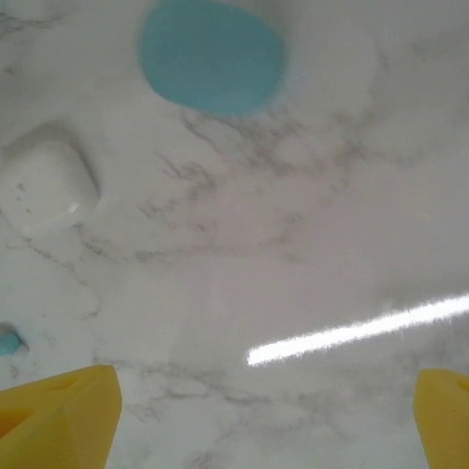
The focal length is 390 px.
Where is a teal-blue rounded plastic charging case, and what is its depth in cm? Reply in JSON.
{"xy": [211, 58], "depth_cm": 14.8}
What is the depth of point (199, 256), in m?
0.210
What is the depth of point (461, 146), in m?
0.157
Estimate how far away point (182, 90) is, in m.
0.156
